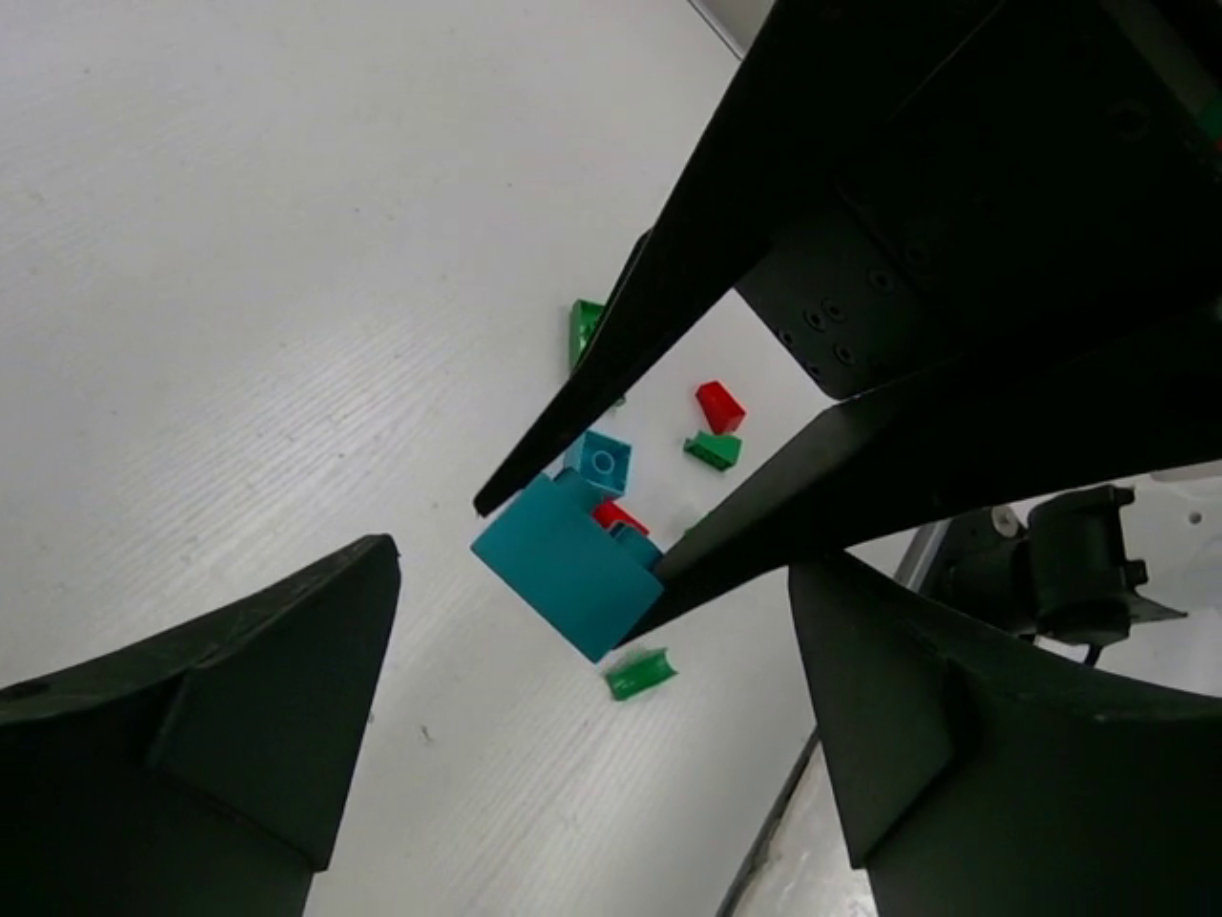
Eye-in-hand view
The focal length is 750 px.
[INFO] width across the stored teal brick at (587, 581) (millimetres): 19
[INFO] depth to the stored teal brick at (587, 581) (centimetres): 14
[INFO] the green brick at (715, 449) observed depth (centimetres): 47
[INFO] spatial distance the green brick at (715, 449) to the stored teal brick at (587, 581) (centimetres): 34
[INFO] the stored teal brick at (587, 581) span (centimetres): 3
